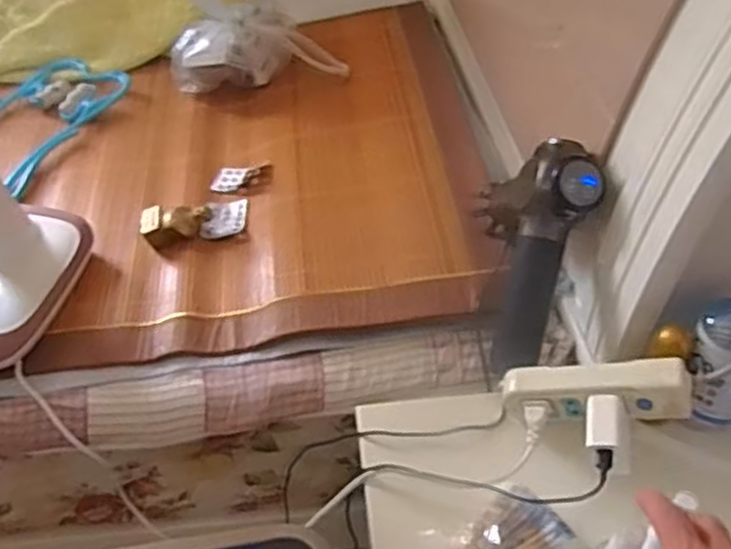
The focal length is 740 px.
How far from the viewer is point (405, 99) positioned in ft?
3.991

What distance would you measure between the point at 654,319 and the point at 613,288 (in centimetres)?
5.7

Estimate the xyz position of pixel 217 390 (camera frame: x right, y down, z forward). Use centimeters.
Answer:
(-17.4, 13.3, 86.0)

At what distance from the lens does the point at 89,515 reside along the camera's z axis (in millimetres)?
955

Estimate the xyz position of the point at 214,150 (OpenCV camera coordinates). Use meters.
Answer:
(-0.248, -0.203, 1.189)

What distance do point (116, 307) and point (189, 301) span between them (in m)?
0.098

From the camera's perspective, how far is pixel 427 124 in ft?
3.820

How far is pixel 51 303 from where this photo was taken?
910 millimetres

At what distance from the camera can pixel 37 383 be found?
86.5cm

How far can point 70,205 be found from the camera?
1101 mm

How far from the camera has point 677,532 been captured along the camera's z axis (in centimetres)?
48.2

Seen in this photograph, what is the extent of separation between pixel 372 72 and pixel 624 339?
0.704 m

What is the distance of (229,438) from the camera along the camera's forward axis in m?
0.914

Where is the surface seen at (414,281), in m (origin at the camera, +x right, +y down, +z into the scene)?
(0.057, 0.007, 0.927)

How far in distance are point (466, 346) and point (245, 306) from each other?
0.915ft

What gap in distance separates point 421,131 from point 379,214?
0.206 meters

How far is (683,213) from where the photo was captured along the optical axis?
659 mm

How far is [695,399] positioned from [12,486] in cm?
78.1
